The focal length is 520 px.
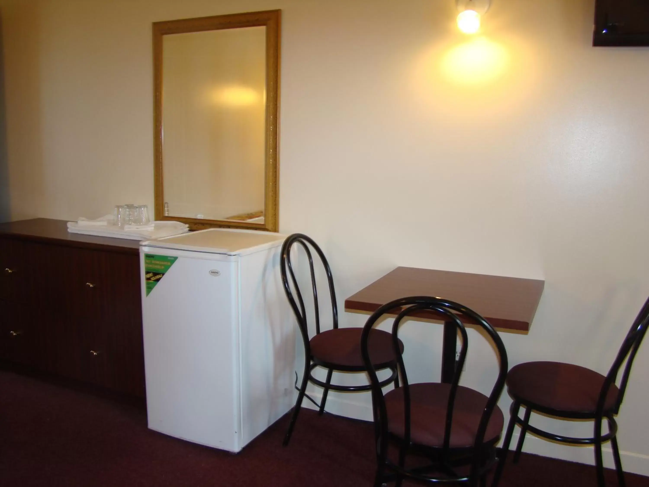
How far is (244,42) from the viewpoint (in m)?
2.53

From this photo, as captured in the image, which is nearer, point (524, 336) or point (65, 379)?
point (524, 336)

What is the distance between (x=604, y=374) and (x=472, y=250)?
0.71 metres

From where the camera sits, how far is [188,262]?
213 cm

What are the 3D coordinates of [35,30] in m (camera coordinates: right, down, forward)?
(-1.75, -1.29, 3.16)

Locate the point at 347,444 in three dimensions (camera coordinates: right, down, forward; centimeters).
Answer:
(10, 89, 230)

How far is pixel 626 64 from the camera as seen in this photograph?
193 centimetres

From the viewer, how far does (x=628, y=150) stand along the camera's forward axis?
77.5 inches

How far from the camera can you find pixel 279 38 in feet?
8.02

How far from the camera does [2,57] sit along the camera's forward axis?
330cm

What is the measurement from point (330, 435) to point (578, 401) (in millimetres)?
1108

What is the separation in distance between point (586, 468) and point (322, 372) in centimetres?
122

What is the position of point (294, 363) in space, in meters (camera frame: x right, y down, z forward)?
(-0.15, 0.60, 2.62)

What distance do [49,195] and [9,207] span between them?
1.26 feet

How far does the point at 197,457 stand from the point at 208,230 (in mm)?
1067

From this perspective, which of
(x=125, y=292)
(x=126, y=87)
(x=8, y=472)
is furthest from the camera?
(x=126, y=87)

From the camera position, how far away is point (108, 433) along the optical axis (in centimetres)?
235

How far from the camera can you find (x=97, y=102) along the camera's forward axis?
3.03m

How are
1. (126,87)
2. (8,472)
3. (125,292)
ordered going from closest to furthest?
(8,472) → (125,292) → (126,87)

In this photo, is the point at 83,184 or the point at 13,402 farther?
the point at 83,184

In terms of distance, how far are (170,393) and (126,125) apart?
60.6 inches

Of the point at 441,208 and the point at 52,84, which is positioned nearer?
the point at 441,208

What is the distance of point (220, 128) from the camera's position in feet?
8.67
